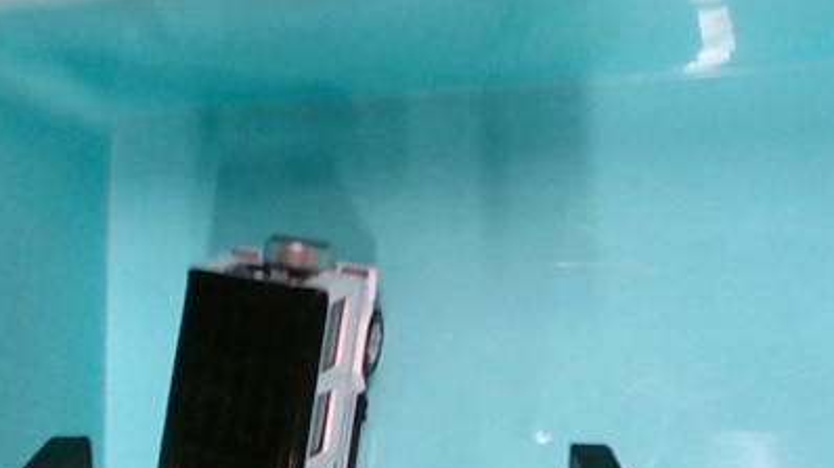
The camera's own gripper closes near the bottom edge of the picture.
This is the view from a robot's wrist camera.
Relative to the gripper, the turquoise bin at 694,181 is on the right.
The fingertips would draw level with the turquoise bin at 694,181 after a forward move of 9.3 centimetres.
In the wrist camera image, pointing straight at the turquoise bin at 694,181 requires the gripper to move up.
